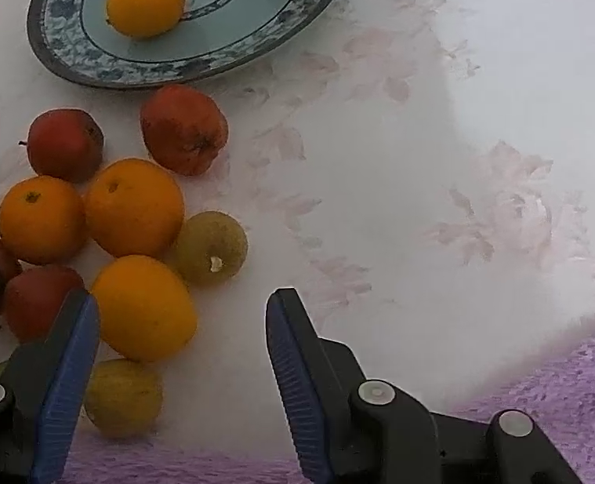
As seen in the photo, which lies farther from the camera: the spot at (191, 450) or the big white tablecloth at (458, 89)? For the spot at (191, 450) versus the big white tablecloth at (458, 89), the deeper object is the big white tablecloth at (458, 89).
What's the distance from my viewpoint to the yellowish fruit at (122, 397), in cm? The yellowish fruit at (122, 397) lies at roughly 13.5 cm from the camera.
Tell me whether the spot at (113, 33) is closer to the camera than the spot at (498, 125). nope
